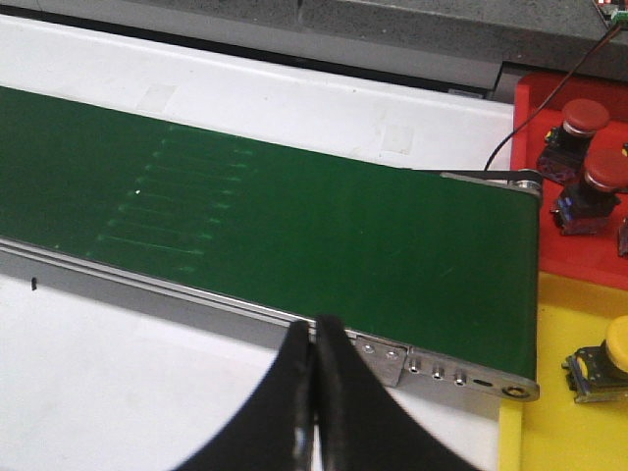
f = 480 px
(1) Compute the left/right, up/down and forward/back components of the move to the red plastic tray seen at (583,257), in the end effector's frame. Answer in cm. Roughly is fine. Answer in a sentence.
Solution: Move 23 centimeters to the right, 10 centimeters down and 29 centimeters forward.
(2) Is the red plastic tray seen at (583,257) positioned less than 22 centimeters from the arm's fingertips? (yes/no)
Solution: No.
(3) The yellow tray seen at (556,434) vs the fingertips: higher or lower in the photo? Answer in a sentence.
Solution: In the photo, the yellow tray seen at (556,434) appears lower than the fingertips.
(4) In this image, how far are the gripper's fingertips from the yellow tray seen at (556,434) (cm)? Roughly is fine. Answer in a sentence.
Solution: Right now, the yellow tray seen at (556,434) is 30 centimeters from the gripper tips.
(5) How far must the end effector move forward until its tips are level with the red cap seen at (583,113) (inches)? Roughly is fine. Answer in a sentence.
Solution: For the fingertips to be even with the red cap seen at (583,113), the arm must advance 13 inches.
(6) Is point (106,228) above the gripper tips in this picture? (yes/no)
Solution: Yes.
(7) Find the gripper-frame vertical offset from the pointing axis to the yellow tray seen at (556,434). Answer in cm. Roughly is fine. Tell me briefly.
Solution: The gripper should go 18 centimeters down.
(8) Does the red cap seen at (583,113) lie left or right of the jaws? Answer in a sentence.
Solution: The red cap seen at (583,113) lies to the gripper's right.
